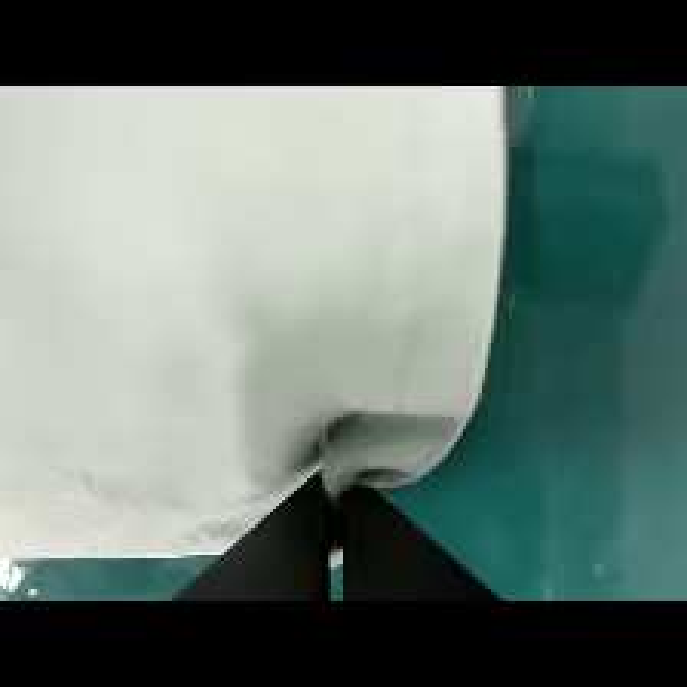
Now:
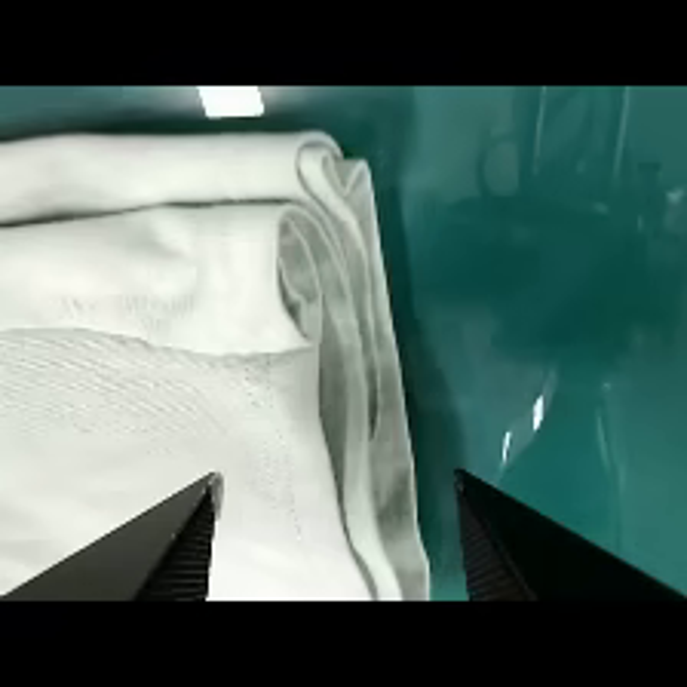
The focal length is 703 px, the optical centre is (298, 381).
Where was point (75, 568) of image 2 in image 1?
on the gripper
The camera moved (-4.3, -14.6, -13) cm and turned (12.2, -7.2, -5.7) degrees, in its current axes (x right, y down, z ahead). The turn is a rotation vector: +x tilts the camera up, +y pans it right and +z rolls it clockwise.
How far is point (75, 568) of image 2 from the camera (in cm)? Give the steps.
Same point in image 1: it moves with the camera, so can't triangulate
Depth ~ 11.5 cm
